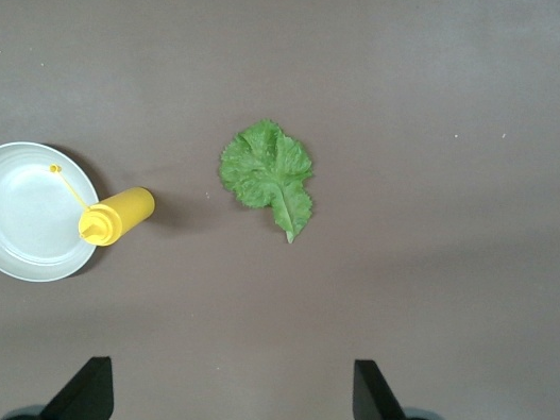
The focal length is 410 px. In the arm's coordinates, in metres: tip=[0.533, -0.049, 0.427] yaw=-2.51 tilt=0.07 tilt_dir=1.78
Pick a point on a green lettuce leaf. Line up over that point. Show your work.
Green lettuce leaf: at (265, 169)
Where the gripper would land: (262, 207)
Error right in the image ≈ 0.005 m
Error up in the image ≈ 0.054 m
Image right, in the arm's axes = (cos(yaw), sin(yaw)) = (cos(-2.51), sin(-2.51)) = (-0.807, -0.590)
Image up, in the arm's axes = (-sin(yaw), cos(yaw)) = (0.590, -0.807)
Move = error right * image right + error up * image up = 0.005 * (-0.807, -0.590) + 0.054 * (0.590, -0.807) = (0.028, -0.047) m
Goal = tip + move = (0.533, -0.049) + (0.028, -0.047) = (0.561, -0.096) m
Length of the move = sqrt(0.028^2 + (-0.047)^2) = 0.055 m
Lined up before the move (within 0.02 m)? 0.055 >= 0.02, so no
